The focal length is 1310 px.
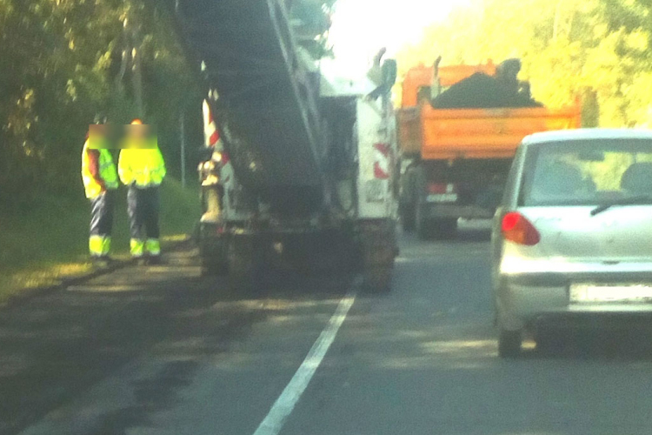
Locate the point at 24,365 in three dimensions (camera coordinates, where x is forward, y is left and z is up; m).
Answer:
(9.25, 2.12, -1.05)

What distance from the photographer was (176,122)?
27453 mm

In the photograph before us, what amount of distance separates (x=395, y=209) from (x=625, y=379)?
251 inches

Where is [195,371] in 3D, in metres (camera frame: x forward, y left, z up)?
(8.95, 0.89, -1.05)

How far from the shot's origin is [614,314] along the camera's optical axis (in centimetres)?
888

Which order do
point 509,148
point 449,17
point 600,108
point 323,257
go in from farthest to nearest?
point 449,17 > point 600,108 > point 509,148 > point 323,257

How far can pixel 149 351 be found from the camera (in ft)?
32.4

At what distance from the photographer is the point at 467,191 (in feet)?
67.5

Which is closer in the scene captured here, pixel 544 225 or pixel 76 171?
pixel 544 225

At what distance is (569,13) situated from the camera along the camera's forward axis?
46.5 metres

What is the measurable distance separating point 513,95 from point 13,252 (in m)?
8.64

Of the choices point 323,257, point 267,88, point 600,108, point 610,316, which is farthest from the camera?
point 600,108

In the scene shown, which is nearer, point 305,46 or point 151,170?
point 305,46

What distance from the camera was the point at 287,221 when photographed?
1361 cm

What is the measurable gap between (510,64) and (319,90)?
11.0 metres

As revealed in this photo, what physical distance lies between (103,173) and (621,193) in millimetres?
9320

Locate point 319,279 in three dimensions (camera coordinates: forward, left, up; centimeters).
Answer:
(1477, 7, -70)

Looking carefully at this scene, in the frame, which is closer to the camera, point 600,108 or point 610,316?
point 610,316

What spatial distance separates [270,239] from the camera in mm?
13641

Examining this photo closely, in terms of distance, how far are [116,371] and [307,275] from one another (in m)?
6.36

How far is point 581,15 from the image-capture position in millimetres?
45531

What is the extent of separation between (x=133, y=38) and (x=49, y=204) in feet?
11.3

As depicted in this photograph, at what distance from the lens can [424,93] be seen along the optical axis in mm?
24047
